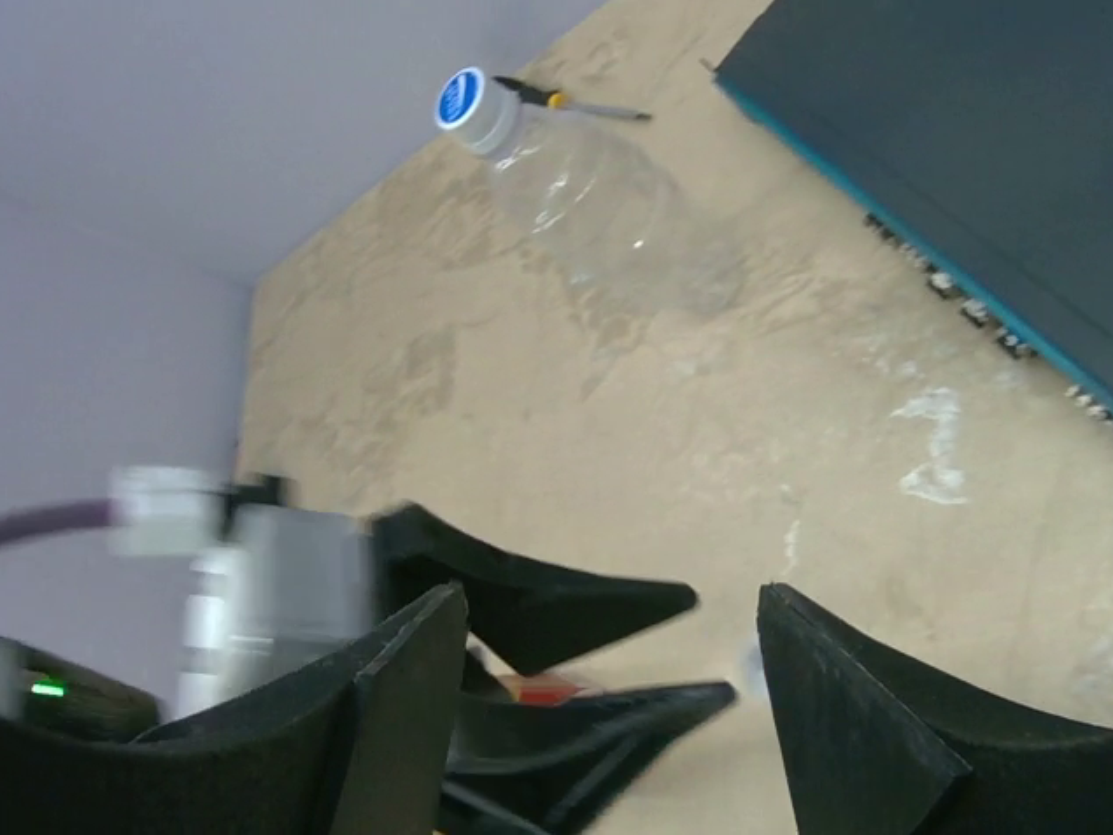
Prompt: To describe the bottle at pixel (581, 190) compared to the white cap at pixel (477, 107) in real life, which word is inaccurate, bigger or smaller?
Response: Smaller.

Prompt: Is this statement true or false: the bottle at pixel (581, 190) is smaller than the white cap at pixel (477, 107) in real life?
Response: False.

